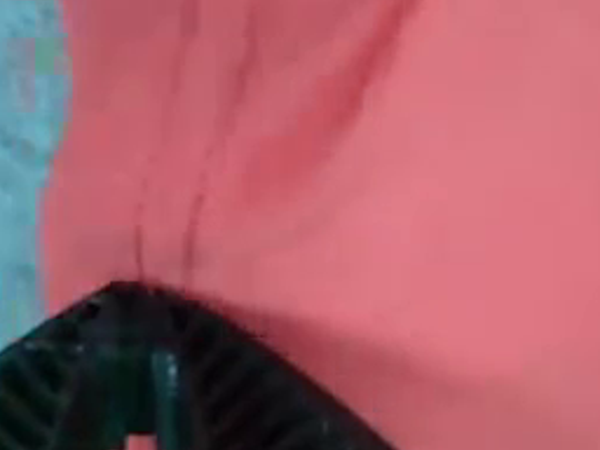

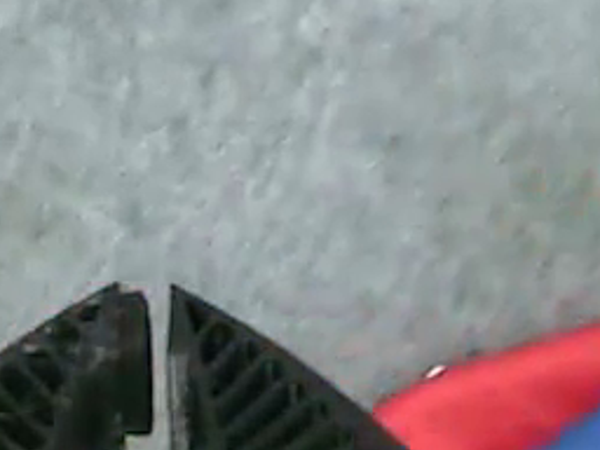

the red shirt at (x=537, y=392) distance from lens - 31.0 cm.
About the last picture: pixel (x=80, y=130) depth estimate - 27.8 cm.
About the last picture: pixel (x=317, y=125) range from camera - 29.8 cm.
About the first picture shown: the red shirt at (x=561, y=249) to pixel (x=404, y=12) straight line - 3.0 cm.
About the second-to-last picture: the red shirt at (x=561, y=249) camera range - 11.3 cm.
